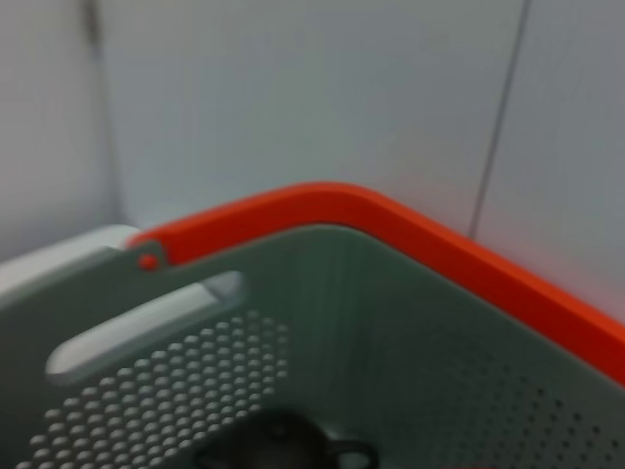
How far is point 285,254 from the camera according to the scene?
1.308 feet

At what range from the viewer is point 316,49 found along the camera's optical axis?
0.405 m

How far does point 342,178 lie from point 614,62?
7.36 inches

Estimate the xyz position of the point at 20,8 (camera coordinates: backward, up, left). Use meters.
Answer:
(-0.568, 0.188, 0.242)

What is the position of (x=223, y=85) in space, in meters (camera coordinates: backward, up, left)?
(-0.491, 0.107, 0.064)

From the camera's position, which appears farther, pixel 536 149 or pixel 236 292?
pixel 236 292

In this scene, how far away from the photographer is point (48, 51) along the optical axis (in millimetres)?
598

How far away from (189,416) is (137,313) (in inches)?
6.90

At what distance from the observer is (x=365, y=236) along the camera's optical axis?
0.393m

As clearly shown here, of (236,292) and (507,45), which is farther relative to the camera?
(236,292)

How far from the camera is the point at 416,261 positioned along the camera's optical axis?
14.73 inches

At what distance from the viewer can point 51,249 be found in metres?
0.655

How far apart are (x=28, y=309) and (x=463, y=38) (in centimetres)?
23.8

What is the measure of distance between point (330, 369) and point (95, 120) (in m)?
0.355

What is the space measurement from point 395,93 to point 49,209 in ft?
1.438

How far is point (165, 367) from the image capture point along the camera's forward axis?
0.386 meters

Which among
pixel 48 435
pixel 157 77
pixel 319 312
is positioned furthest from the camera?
pixel 157 77

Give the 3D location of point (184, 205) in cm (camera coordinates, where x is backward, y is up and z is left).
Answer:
(-61.3, 2.6, 11.5)

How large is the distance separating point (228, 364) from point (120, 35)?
0.311 metres

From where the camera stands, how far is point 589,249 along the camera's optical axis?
0.317 meters

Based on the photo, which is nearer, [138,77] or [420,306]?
[420,306]

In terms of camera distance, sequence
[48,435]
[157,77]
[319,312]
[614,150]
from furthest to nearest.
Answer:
[157,77] > [319,312] > [48,435] > [614,150]

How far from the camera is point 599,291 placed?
321 millimetres
